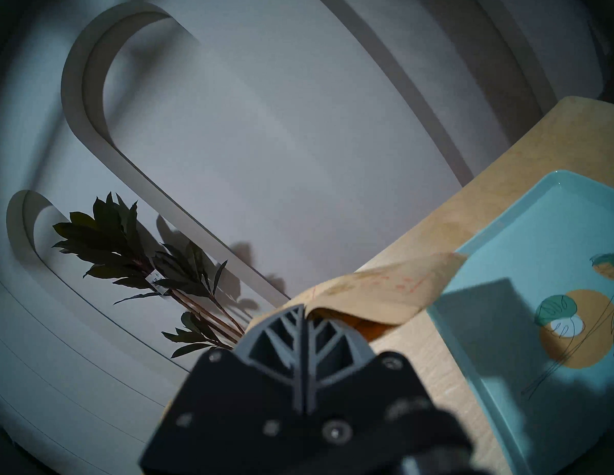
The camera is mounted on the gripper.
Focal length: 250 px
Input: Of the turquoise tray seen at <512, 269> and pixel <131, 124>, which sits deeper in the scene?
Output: I'd go with pixel <131, 124>.
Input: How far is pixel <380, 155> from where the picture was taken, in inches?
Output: Roughly 48.3 in.
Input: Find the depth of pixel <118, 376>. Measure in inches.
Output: Looks like 75.0 in.
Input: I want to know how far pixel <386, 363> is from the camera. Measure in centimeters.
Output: That's 7.1 cm.
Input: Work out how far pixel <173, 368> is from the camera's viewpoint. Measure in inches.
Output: I'd say 81.5 in.
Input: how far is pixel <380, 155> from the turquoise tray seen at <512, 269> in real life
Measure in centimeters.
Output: I get 109.5 cm.
